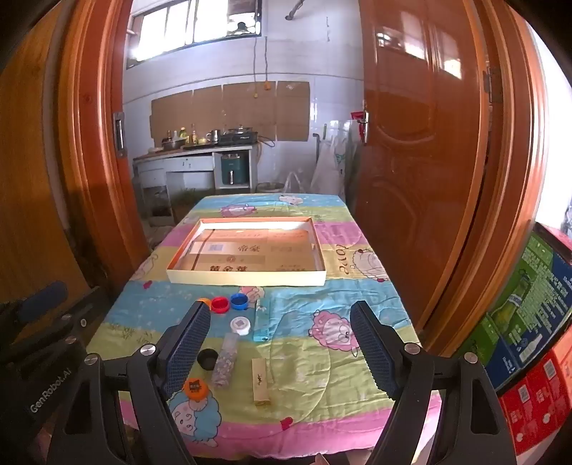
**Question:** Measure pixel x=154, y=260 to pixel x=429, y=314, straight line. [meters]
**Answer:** 0.843 meters.

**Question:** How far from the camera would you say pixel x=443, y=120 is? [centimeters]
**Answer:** 42.9 centimeters.

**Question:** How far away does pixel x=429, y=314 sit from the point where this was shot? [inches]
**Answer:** 24.1 inches.

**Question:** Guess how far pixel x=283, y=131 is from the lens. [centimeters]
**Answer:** 206.4 centimeters.

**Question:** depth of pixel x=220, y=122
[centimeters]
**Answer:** 200.0 centimeters.

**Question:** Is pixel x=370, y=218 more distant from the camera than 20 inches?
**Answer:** Yes.

